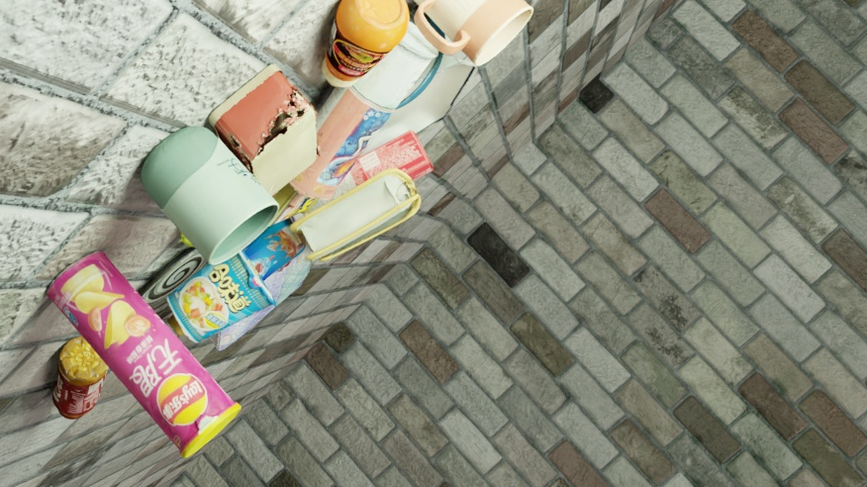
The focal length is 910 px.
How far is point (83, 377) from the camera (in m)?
1.09
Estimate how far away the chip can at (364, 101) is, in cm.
99.1
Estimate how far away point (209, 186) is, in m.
0.79
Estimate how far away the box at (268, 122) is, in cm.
90.5
